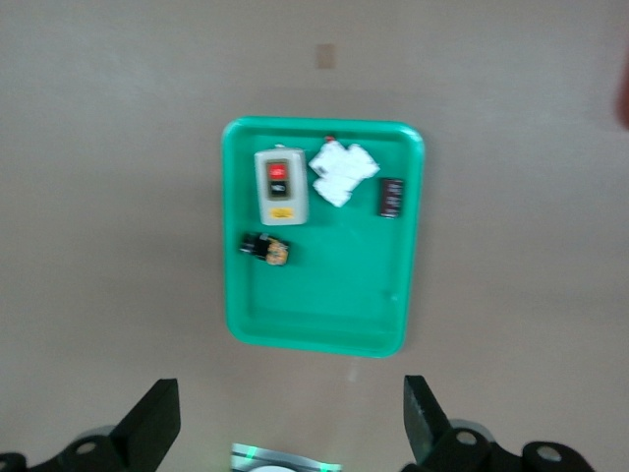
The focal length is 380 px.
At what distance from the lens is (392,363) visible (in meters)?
0.591

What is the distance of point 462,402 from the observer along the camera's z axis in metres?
0.593

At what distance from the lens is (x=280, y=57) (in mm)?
497

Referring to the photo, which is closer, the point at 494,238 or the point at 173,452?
the point at 494,238

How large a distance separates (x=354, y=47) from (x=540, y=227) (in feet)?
1.119

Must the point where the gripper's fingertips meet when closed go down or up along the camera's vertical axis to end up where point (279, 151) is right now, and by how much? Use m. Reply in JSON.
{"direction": "up", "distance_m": 0.173}

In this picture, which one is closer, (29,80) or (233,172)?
(233,172)

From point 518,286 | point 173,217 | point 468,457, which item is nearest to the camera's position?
point 468,457

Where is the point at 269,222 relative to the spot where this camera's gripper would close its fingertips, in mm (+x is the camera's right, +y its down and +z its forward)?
(-53, -85, 340)

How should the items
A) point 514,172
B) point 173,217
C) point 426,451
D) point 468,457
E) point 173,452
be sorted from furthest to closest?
point 173,452
point 173,217
point 514,172
point 426,451
point 468,457

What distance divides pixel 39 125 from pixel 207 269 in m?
0.331

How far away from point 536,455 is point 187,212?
548mm

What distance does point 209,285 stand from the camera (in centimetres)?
59.9

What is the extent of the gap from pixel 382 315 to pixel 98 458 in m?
0.498

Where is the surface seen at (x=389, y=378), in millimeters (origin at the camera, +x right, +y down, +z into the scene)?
(114, 217, 599)

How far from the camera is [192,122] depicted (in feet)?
1.756

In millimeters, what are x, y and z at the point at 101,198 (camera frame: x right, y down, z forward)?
(-334, -65, 585)

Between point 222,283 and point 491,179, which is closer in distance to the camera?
point 491,179

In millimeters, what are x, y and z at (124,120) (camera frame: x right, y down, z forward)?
(-280, -174, 548)

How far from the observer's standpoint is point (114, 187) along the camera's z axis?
22.73 inches

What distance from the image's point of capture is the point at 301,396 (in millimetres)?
631

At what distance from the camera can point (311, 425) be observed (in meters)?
0.643

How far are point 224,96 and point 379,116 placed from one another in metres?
0.213

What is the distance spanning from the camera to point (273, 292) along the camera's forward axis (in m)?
0.584

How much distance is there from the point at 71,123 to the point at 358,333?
20.92 inches

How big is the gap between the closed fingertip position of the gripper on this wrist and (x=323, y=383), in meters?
0.485

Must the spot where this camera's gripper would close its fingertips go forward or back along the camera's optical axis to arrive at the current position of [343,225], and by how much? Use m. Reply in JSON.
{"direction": "forward", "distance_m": 0.378}
